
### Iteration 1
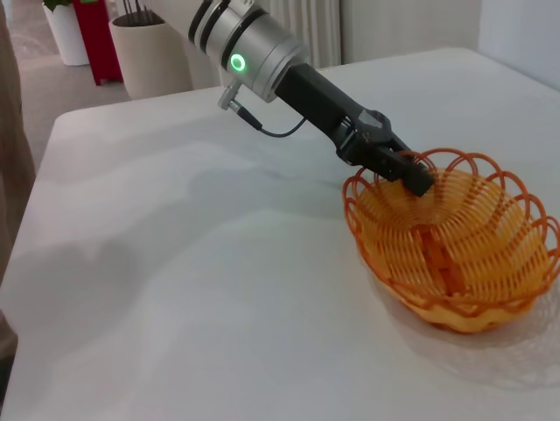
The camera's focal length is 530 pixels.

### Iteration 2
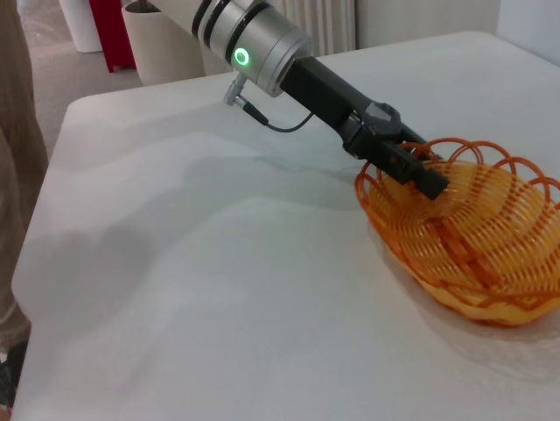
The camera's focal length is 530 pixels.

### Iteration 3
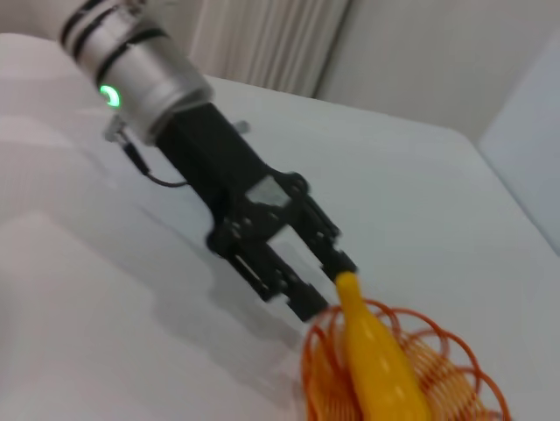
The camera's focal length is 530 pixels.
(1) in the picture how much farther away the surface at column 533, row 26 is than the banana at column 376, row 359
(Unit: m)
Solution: 0.594 m
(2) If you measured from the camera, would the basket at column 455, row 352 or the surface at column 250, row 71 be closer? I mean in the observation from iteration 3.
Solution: the basket at column 455, row 352
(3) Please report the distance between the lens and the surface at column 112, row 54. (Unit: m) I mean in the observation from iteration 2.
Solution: 2.546 m
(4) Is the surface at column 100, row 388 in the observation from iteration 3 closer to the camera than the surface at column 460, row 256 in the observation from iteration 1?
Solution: yes
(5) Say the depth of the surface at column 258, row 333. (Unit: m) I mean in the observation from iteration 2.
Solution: 0.322 m
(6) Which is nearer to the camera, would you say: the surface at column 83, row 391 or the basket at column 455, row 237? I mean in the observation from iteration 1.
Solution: the surface at column 83, row 391
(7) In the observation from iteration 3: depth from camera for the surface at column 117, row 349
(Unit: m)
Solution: 0.307 m
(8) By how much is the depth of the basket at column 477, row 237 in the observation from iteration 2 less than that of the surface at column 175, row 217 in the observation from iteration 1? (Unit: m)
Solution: 0.088 m
